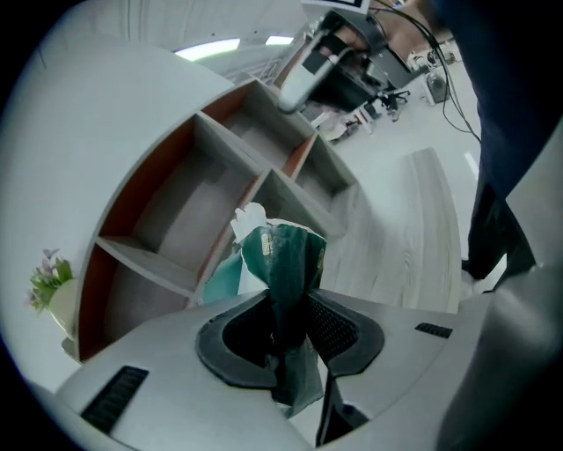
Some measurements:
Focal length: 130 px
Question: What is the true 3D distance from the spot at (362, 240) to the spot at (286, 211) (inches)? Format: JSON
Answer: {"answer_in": 10.6}

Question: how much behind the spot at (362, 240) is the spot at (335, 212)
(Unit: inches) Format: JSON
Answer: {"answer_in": 6.4}

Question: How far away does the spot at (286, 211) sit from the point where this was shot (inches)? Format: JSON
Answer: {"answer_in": 18.1}

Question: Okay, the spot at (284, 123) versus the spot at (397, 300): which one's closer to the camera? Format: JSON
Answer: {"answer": "spot at (397, 300)"}

